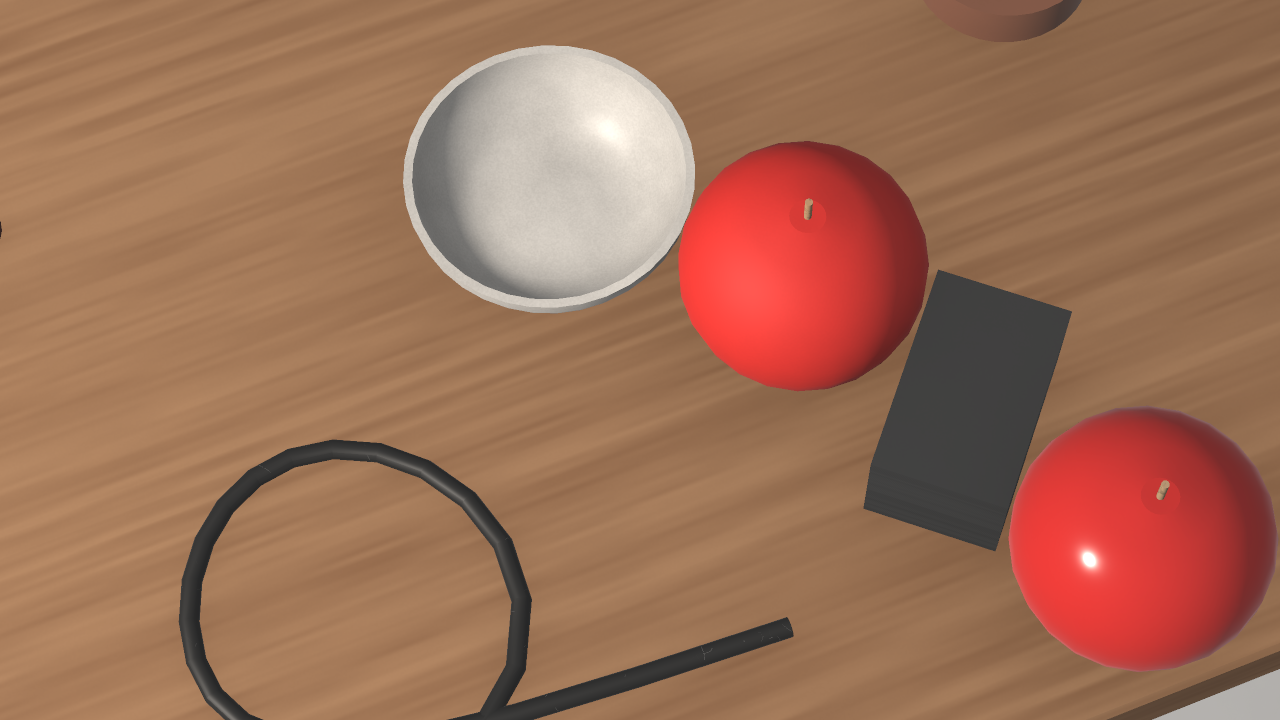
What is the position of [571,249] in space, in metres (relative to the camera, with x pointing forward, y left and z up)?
(1.044, 0.023, 0.038)

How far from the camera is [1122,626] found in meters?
0.934

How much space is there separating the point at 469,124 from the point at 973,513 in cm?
22.1

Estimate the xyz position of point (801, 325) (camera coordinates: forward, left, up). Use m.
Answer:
(0.968, -0.051, 0.011)

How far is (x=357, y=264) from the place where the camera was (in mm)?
1047

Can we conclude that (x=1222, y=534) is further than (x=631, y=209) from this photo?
No

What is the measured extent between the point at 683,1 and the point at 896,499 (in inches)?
8.12

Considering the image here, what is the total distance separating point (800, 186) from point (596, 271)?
9.5 cm

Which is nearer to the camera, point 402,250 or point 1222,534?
point 1222,534

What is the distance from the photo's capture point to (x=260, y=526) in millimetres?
1010

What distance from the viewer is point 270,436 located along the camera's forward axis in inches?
40.26

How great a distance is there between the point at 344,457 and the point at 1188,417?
0.275 m

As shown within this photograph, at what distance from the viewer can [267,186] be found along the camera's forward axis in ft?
3.473

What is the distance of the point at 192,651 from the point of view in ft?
3.237

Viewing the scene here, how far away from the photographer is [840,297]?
96.6cm

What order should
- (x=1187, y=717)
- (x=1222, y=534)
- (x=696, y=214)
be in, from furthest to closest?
1. (x=1187, y=717)
2. (x=696, y=214)
3. (x=1222, y=534)

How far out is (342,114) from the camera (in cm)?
106.9
